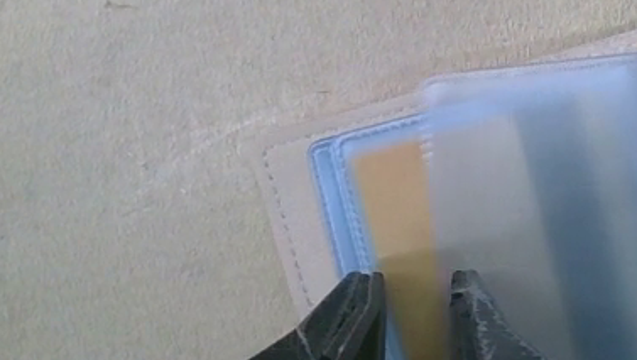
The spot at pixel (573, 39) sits 0.150 meters from the camera.
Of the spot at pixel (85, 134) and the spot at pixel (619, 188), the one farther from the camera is the spot at pixel (85, 134).
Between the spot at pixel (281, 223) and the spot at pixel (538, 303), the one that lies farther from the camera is the spot at pixel (281, 223).
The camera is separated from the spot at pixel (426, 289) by 0.157 meters.
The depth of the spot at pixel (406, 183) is 0.158 meters.
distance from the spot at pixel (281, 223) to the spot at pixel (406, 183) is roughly 0.032 meters
